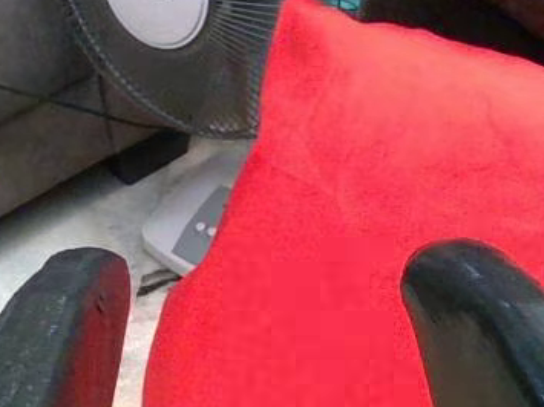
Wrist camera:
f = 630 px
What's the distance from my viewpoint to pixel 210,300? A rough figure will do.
35 centimeters.
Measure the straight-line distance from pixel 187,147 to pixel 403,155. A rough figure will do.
71 centimeters.
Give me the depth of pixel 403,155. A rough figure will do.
29 centimeters.
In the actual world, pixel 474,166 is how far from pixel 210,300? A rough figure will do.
16 centimeters.
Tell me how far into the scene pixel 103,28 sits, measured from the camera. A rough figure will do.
56 centimeters.
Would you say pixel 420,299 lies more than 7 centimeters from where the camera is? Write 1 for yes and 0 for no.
1
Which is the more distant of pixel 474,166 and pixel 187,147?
Pixel 187,147.
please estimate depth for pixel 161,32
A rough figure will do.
52 centimeters.
